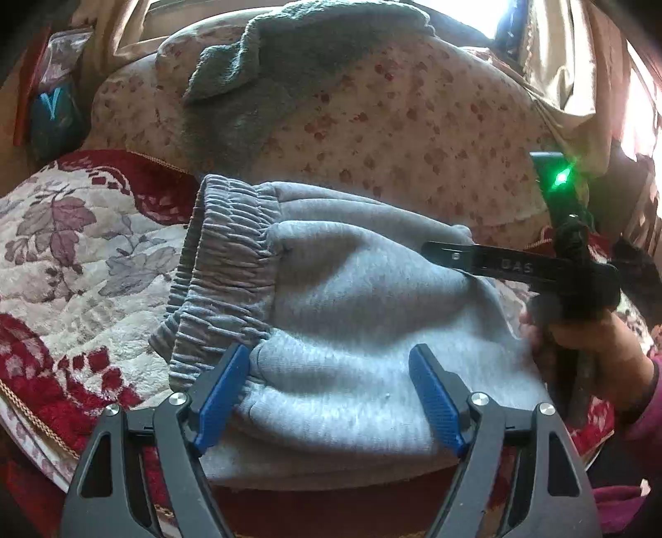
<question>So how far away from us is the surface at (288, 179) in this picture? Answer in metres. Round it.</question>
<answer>0.46 m</answer>
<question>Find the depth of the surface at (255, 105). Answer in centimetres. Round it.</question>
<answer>38 cm</answer>
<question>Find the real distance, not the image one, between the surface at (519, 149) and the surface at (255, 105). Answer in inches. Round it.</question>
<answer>27 in</answer>
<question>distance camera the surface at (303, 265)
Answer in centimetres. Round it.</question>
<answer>13 cm</answer>
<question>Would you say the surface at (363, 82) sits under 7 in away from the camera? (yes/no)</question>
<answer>no</answer>
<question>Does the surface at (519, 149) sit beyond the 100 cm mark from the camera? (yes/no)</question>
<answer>no</answer>
